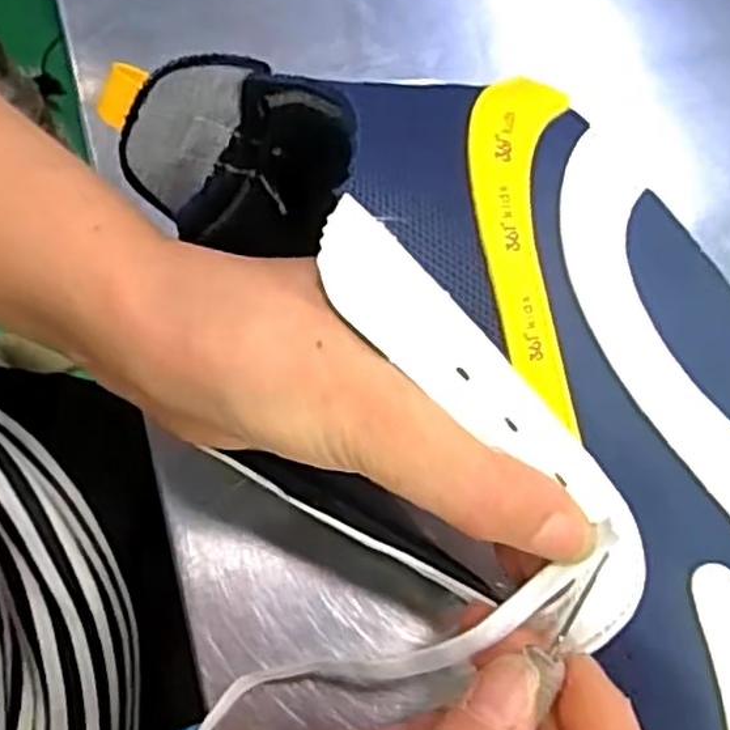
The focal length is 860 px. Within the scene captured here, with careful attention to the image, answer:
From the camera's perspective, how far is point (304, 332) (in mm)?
194

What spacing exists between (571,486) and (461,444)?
31 millimetres

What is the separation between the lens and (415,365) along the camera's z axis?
19.7 cm

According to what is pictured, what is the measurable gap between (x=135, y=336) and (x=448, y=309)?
7.3 centimetres

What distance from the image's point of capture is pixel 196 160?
25.3 cm

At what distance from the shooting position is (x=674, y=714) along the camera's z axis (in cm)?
19.9

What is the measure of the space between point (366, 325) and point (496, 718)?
0.091 meters

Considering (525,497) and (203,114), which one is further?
(203,114)

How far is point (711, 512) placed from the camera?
19.9cm

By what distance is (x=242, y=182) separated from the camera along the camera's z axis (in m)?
0.263

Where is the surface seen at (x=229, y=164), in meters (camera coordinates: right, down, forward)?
(-0.040, -0.059, 0.258)

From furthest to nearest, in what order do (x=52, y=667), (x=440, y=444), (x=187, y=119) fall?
(x=52, y=667)
(x=187, y=119)
(x=440, y=444)

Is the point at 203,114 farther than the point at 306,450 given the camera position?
Yes

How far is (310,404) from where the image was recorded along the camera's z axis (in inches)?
7.56

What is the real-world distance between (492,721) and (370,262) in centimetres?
10.4

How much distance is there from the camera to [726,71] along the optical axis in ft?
1.214

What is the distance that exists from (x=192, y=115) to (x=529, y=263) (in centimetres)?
10.8

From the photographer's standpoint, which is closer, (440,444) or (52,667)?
(440,444)

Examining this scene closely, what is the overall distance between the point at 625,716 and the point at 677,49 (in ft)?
0.971

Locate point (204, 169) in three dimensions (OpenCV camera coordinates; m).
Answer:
(-0.047, -0.058, 0.256)

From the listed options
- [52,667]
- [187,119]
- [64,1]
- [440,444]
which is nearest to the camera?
[440,444]

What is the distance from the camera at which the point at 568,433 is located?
0.650ft

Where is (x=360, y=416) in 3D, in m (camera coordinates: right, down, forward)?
(-0.001, 0.012, 0.189)
